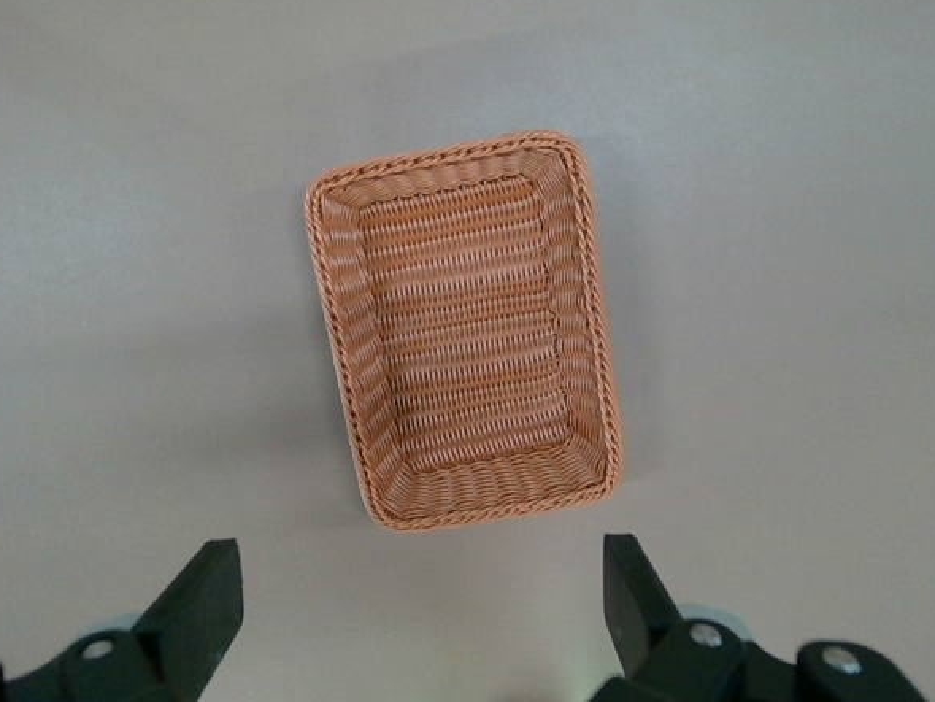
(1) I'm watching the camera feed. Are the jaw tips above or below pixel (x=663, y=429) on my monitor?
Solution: The jaw tips appear below pixel (x=663, y=429) in the picture.
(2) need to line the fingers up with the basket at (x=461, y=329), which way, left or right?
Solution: Right, I think.
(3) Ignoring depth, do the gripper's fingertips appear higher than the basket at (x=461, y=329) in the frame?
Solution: No.
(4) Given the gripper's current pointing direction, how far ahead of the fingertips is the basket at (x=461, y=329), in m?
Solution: It's 0.444 m.
